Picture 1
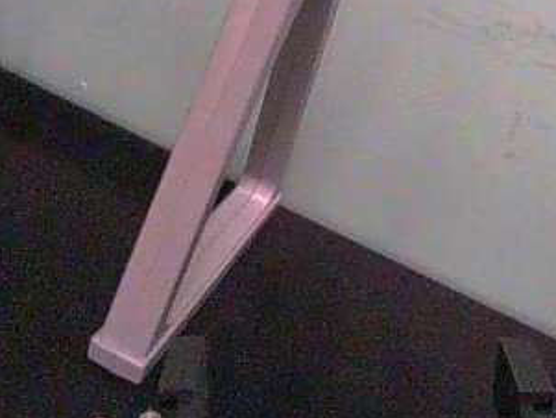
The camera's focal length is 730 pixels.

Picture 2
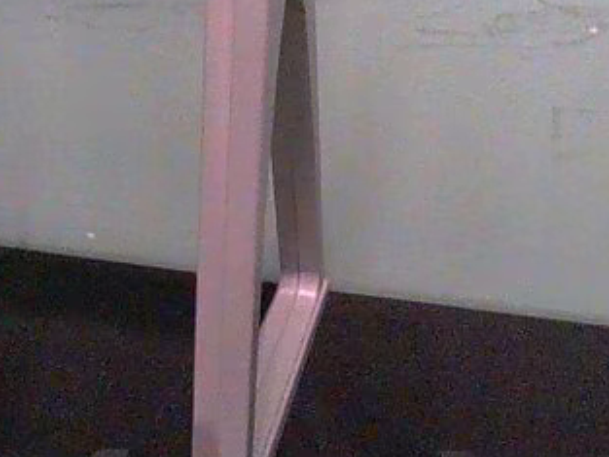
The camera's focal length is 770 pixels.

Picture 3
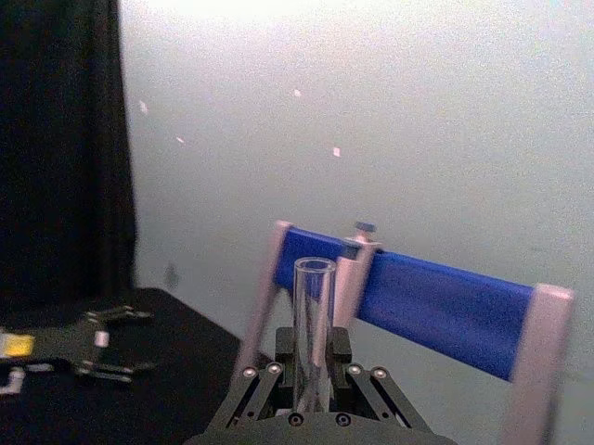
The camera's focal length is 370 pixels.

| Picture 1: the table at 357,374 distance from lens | 353 mm |
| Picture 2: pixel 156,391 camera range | 356 mm |
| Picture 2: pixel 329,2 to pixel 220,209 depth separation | 110 mm |
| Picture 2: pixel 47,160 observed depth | 443 mm |
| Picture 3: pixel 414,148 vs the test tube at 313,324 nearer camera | The test tube at 313,324 |
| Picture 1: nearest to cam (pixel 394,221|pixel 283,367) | Pixel 283,367 |
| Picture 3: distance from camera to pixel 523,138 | 342 mm |
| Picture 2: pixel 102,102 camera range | 418 mm |
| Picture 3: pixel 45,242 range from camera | 901 mm |
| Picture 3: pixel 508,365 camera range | 256 mm |
